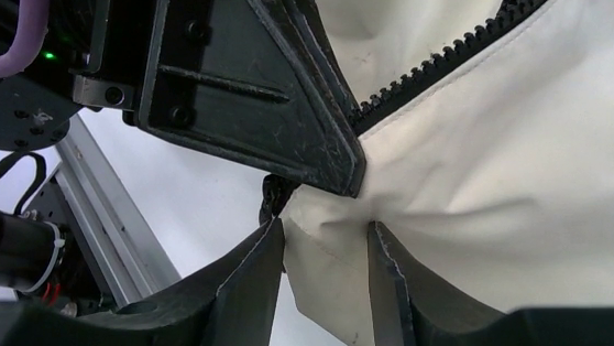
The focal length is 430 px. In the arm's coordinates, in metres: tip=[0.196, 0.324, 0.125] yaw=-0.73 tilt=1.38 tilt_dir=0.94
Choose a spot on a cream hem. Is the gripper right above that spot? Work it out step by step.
Cream hem: at (331, 267)
Going straight down, the gripper lands at: (324, 233)
Gap right in the image ≈ -0.004 m
Gap up in the image ≈ -0.008 m
Image right, in the arm's axes = (cos(yaw), sin(yaw)) = (cos(-0.73), sin(-0.73)) = (0.745, -0.667)
Image up, in the arm's axes = (-sin(yaw), cos(yaw)) = (0.667, 0.745)
Move = gap right × image right + gap up × image up = -0.004 × (0.745, -0.667) + (-0.008) × (0.667, 0.745) = (-0.008, -0.003) m
New position = tip + move = (0.196, 0.324) + (-0.008, -0.003) = (0.188, 0.321) m
Distance to move = √((-0.008)² + (-0.003)²) = 0.009 m
Lined up (within 0.02 m)? 0.009 < 0.02, so yes
